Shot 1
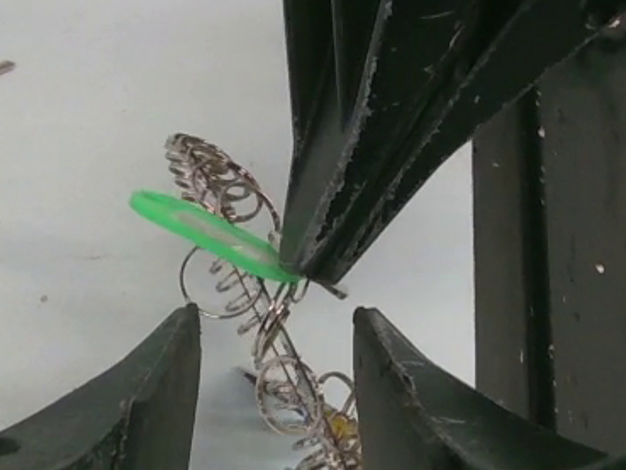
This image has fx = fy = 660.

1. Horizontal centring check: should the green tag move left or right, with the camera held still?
right
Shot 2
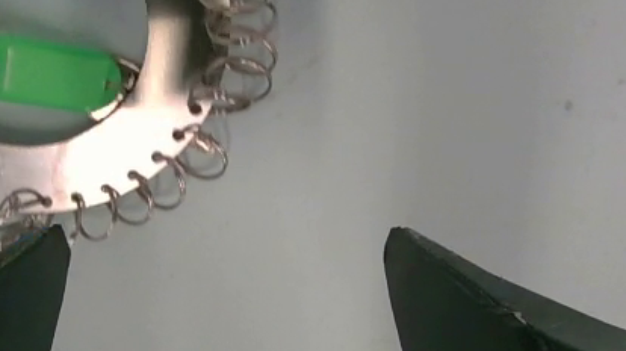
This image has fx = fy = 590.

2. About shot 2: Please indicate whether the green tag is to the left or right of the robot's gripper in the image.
left
